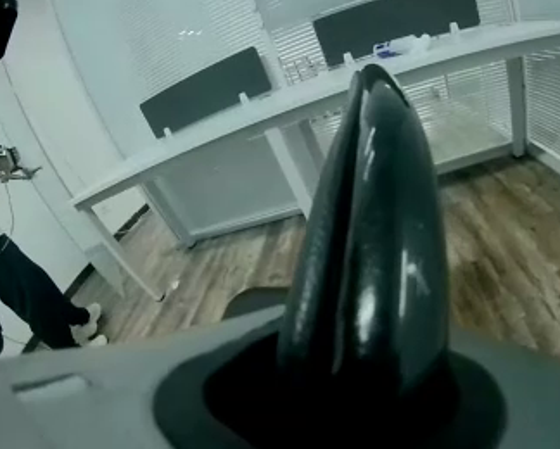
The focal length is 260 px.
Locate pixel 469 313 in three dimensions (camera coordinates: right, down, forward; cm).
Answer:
(59.7, 31.6, 70.3)

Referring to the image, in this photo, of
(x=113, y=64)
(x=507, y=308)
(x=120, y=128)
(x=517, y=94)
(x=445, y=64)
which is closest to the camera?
(x=445, y=64)

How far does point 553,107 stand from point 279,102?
129.8cm

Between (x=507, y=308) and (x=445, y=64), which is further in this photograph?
(x=507, y=308)

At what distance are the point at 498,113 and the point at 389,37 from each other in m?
0.77

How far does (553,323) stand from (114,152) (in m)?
2.39

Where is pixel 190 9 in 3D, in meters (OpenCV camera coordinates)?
(-0.505, -1.046, 1.051)

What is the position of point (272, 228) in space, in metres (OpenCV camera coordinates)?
(-0.051, 0.029, 1.688)

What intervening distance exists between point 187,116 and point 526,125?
1.93m

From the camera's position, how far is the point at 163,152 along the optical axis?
0.99m

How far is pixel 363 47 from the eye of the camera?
976 millimetres

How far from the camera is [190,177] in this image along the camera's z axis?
1681mm

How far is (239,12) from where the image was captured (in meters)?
1.02

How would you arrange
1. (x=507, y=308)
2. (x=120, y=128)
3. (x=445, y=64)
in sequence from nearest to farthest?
(x=445, y=64), (x=507, y=308), (x=120, y=128)

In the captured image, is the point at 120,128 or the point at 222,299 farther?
the point at 120,128

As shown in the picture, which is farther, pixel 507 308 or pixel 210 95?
pixel 210 95

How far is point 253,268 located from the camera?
1.45m

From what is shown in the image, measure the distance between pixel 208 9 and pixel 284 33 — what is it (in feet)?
1.36

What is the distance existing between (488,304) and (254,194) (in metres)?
1.37

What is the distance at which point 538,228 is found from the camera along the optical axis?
2.387ft

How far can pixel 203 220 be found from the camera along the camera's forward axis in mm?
1888

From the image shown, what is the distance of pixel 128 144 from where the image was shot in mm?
1605

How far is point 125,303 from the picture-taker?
5.703ft
